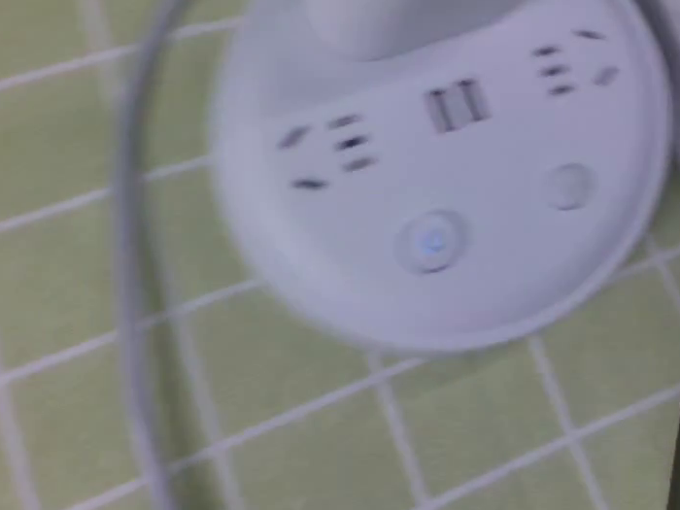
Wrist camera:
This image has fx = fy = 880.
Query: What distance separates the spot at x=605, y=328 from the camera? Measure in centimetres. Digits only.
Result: 26.9
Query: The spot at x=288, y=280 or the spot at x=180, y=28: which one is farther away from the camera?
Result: spot at x=180, y=28
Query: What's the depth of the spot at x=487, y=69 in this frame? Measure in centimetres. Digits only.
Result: 25.1
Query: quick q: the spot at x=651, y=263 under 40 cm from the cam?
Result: Yes.
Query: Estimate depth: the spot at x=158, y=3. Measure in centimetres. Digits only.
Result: 27.6
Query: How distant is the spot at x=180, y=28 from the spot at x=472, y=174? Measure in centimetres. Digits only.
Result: 10.4
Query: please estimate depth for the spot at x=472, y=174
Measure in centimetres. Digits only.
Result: 24.3
